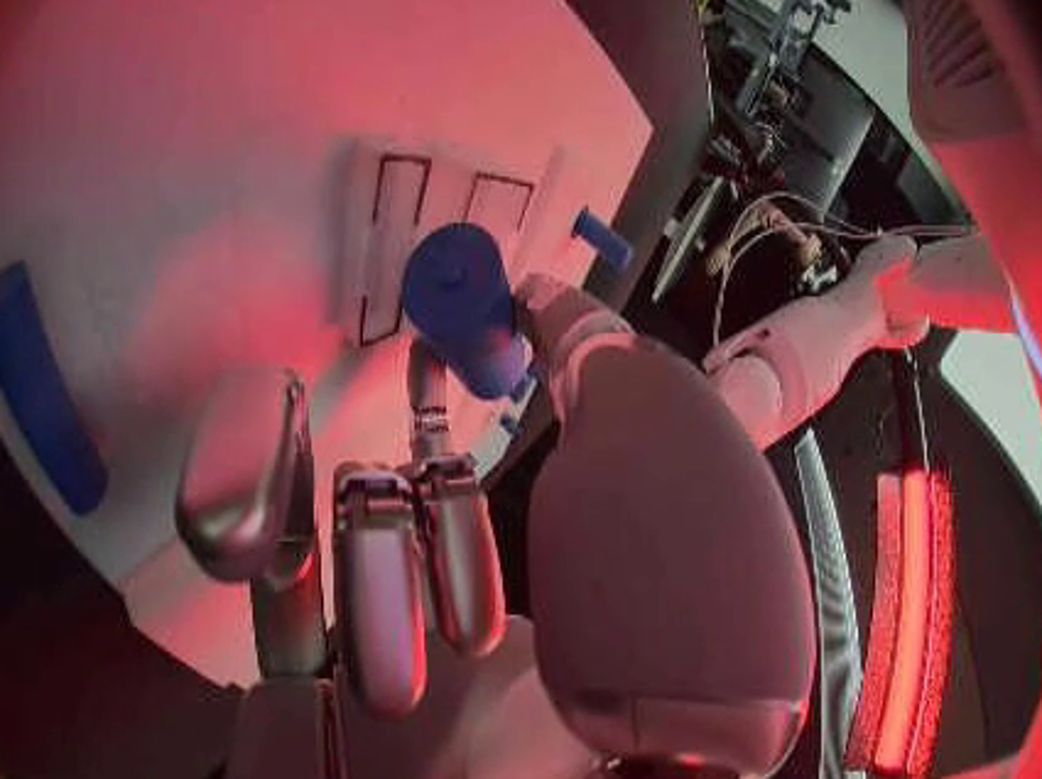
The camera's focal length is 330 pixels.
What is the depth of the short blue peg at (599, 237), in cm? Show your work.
Physical size ≈ 4.3 cm
Opposite edges: (577, 217), (628, 263)
Size in pixels = √((628 − 577)² + (263 − 217)²) = 69 px
Depth = focal length × physical size ÷ size in pixels = 330 × 4.3 ÷ 69 = 20.6 cm
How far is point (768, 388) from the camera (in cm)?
28.3
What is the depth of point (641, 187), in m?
0.302
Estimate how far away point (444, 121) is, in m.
0.094
